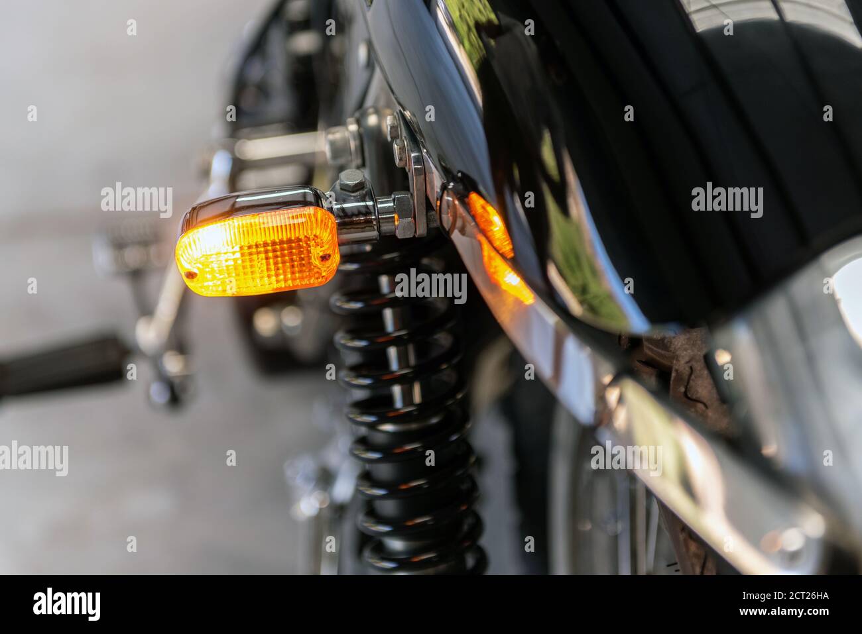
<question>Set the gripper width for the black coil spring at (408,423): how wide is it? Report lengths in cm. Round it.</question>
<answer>6 centimeters</answer>
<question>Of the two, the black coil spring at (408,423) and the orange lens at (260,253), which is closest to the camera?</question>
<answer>The orange lens</answer>
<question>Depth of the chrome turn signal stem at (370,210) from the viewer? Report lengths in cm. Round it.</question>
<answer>57 centimeters</answer>
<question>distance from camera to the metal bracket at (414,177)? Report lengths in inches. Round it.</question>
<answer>23 inches</answer>
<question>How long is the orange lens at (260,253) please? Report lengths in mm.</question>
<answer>78 millimeters</answer>
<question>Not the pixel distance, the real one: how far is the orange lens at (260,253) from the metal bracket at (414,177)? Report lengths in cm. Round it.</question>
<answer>8 centimeters</answer>
